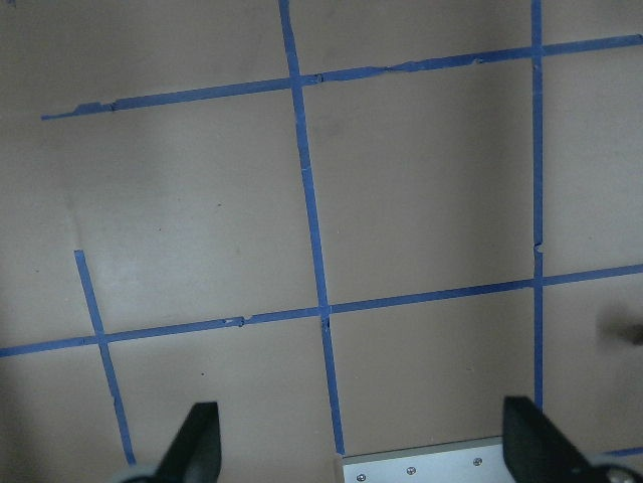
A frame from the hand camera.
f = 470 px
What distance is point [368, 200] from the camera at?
0.484 m

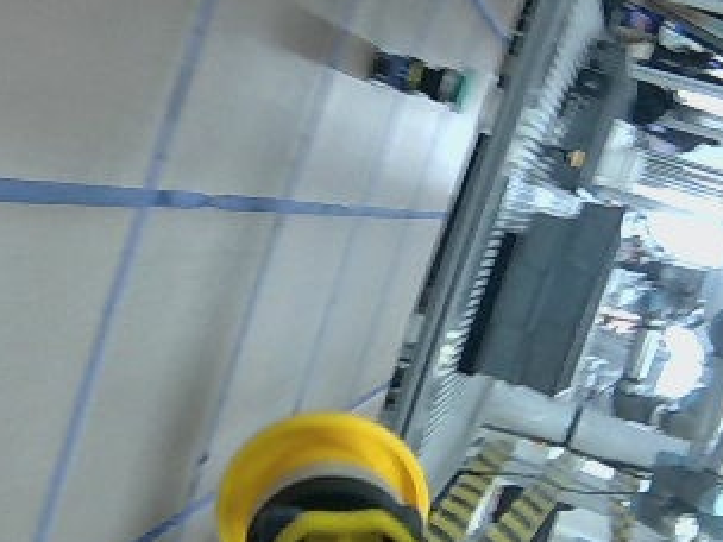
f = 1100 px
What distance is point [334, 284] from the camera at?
1.026 m

